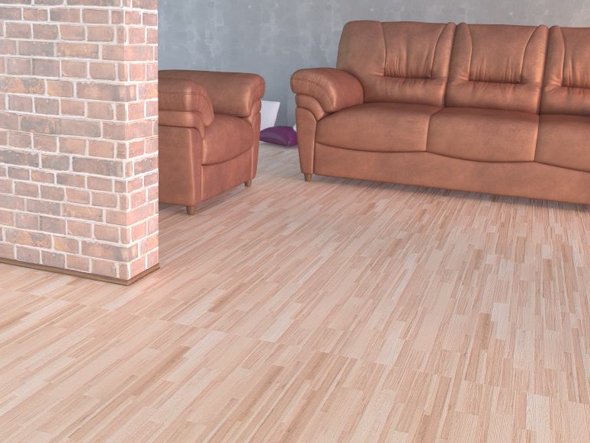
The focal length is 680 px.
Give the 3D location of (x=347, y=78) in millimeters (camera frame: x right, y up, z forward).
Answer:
(324, 886, 4188)

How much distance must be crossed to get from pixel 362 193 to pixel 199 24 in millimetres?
2856

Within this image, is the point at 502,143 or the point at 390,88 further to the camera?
the point at 390,88

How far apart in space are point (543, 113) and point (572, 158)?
0.67 meters

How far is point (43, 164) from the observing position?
2.24 m

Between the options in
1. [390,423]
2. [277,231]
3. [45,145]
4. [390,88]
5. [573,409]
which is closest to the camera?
[390,423]

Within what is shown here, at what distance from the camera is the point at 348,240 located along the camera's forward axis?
9.39 ft

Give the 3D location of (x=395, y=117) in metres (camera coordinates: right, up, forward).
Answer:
(0.55, 0.57, 3.73)

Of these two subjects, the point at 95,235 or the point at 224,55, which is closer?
the point at 95,235

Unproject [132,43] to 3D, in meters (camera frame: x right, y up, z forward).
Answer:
(-0.50, 0.55, 2.07)

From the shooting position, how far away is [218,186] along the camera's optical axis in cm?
332

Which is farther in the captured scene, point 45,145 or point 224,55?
point 224,55

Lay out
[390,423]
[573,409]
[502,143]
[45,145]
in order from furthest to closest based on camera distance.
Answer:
[502,143] > [45,145] > [573,409] > [390,423]

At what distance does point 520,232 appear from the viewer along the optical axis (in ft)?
10.2

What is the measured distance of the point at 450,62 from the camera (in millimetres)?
4252

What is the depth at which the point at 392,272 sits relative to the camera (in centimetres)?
249

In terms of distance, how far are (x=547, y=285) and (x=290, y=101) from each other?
11.4 ft

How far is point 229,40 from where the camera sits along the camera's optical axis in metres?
5.78

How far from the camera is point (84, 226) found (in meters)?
2.24

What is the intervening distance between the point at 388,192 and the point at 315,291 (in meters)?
1.67

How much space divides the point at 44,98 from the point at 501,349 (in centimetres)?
160

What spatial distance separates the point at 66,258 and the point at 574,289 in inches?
69.7

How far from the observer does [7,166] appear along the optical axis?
2289 mm
